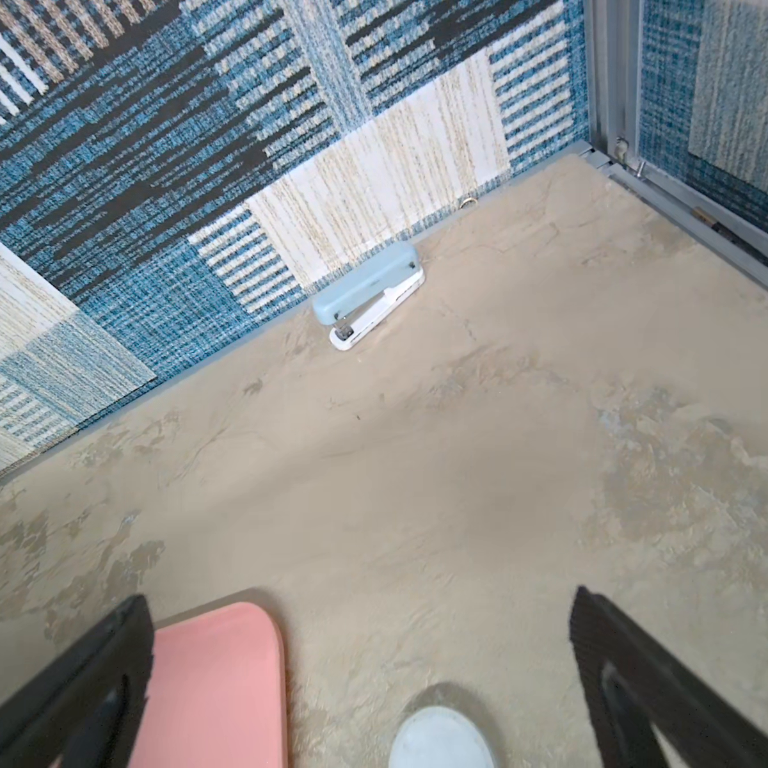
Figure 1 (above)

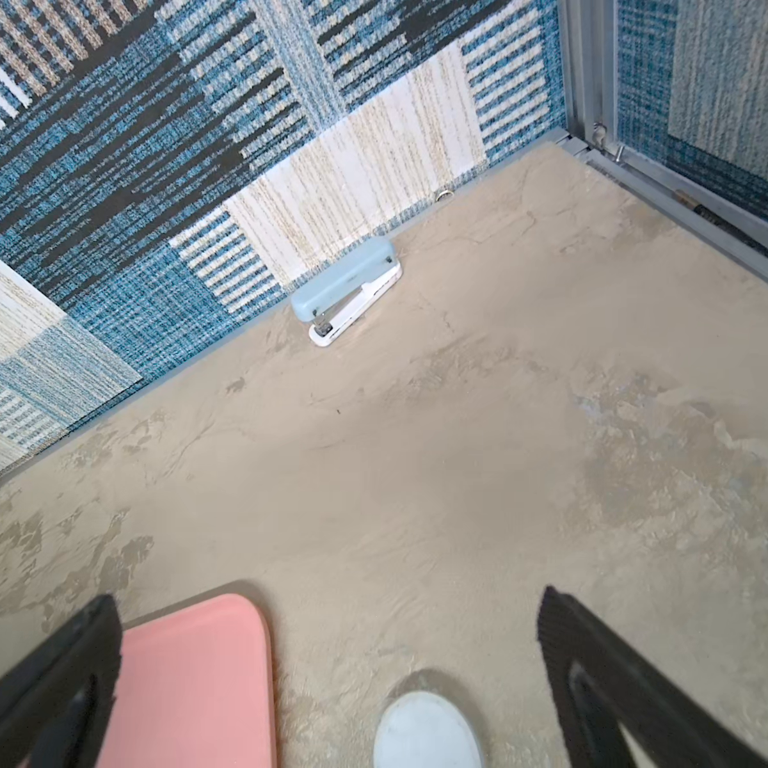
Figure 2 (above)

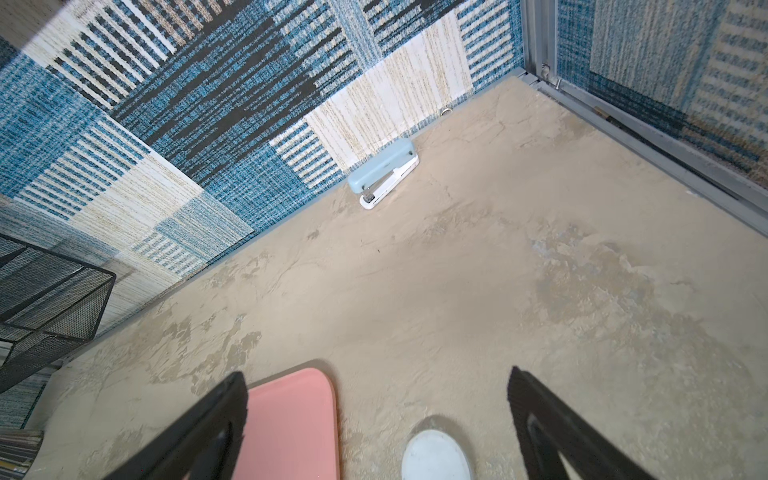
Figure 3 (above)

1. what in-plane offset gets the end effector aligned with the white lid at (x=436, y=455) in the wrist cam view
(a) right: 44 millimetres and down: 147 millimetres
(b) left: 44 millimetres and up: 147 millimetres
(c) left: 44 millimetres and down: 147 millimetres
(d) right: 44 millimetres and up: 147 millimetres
(a) right: 44 millimetres and down: 147 millimetres
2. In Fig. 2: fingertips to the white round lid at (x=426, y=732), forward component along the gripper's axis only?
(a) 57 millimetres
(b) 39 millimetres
(a) 57 millimetres
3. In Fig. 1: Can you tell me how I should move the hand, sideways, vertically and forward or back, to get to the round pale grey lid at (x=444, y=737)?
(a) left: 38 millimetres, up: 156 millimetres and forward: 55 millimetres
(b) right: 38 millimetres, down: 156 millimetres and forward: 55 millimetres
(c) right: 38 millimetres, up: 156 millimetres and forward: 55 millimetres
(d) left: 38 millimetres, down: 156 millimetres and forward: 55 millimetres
(b) right: 38 millimetres, down: 156 millimetres and forward: 55 millimetres
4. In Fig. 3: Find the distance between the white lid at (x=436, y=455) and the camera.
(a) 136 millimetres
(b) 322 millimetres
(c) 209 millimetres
(c) 209 millimetres
